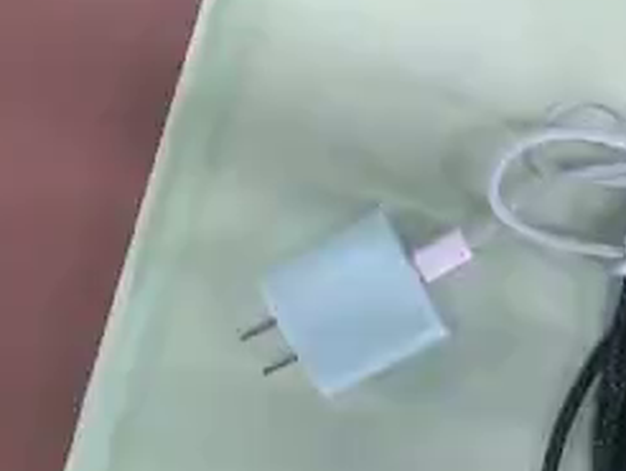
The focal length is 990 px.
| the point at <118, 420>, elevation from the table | 0 millimeters |
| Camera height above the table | 306 millimeters |
